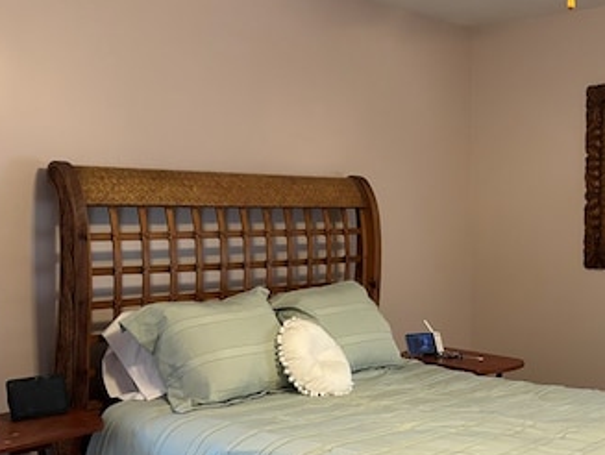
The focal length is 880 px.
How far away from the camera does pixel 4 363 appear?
3167 mm

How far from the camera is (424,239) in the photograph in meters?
4.71

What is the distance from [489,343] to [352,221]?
1262 mm

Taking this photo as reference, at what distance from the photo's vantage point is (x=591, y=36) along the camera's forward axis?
4450 mm

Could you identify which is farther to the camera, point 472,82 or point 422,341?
point 472,82

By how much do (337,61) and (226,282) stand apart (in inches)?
49.9

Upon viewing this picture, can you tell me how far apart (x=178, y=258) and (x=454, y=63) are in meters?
2.14

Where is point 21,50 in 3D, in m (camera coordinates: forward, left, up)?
(3.21, 0.99, 0.62)

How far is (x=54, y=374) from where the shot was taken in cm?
318

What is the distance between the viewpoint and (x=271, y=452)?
2.42 metres

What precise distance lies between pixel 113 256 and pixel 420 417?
1.29 m

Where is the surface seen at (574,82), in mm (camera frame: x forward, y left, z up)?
(4528, -1413, 753)

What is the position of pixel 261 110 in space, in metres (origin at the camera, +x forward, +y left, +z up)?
(3.93, 0.18, 0.51)

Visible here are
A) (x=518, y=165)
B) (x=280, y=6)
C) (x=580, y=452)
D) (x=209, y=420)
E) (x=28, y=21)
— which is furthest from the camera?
(x=518, y=165)

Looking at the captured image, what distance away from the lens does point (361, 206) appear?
4115 mm

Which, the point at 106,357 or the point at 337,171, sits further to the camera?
the point at 337,171

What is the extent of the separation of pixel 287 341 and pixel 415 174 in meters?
1.73

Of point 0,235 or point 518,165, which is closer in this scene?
point 0,235

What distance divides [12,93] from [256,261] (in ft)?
3.87

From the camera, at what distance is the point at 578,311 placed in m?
4.51

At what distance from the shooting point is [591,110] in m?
4.44

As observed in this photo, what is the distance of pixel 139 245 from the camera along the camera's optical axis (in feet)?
11.4

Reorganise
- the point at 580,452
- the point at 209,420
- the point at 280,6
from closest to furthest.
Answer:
the point at 580,452 → the point at 209,420 → the point at 280,6
